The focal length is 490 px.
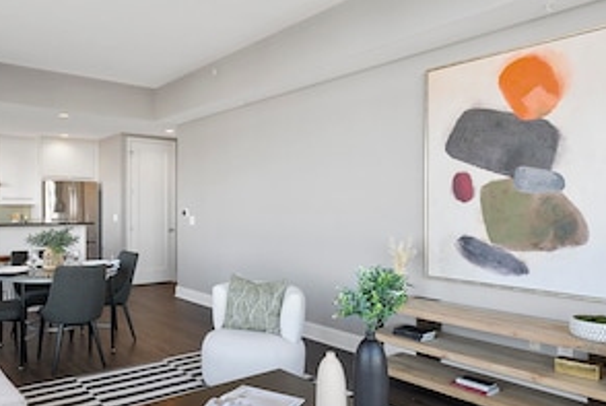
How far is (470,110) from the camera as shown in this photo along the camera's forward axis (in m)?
3.72

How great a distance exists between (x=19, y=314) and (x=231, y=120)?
327cm

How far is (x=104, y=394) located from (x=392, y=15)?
3.36 metres

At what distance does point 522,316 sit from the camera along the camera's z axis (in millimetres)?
3470

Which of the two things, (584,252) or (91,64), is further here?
(91,64)

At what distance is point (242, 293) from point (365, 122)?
190cm

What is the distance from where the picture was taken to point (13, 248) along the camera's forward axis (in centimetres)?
522

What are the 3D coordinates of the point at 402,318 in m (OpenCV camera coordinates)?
(0.73, 0.93, 4.08)

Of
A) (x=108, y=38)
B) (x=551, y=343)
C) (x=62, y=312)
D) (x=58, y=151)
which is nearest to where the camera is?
(x=551, y=343)

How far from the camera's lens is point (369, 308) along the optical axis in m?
1.72

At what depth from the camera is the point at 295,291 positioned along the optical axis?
343 centimetres

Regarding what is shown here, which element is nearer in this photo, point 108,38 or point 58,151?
point 108,38

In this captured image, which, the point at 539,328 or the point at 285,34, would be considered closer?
the point at 539,328

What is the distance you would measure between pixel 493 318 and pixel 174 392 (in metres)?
2.16

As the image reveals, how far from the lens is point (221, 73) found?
5.29 m

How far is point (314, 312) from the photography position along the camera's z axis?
4853mm

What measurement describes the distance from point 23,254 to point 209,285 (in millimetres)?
2308

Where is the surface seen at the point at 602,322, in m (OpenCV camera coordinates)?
(1.54, 0.64, 2.94)

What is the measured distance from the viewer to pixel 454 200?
3804 millimetres

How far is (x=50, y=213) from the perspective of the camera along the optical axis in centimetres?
762

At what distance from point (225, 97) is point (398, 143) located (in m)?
2.09

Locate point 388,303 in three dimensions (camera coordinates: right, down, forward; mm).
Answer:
(267, 350, 1755)

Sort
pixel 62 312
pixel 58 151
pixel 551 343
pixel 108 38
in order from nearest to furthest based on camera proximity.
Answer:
pixel 551 343 < pixel 62 312 < pixel 108 38 < pixel 58 151
